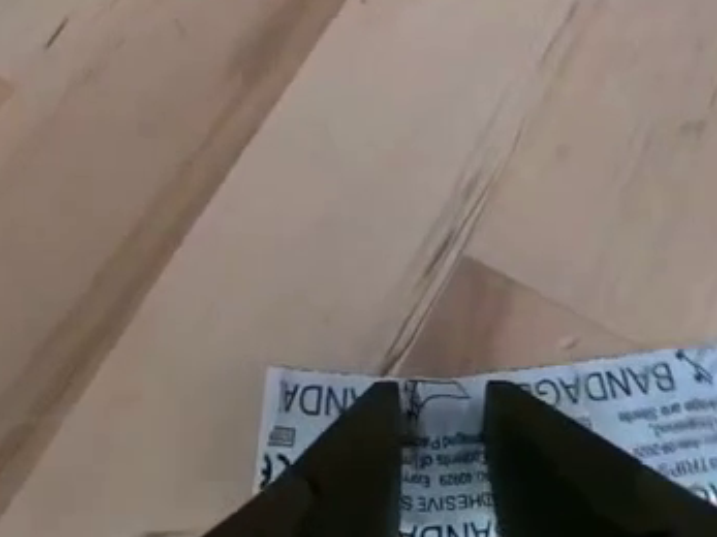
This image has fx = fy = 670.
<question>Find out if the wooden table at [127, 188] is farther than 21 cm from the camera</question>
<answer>no</answer>
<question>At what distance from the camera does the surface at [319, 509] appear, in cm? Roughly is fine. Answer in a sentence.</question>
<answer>The z-distance from the camera to the surface at [319, 509] is 6 cm.</answer>
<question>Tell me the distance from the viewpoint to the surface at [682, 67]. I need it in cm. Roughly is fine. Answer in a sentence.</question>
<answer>The surface at [682, 67] appears at a camera distance of 10 cm.</answer>
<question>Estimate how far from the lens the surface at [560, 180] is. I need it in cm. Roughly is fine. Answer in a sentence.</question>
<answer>From the viewpoint of this photo, the surface at [560, 180] is 10 cm away.</answer>
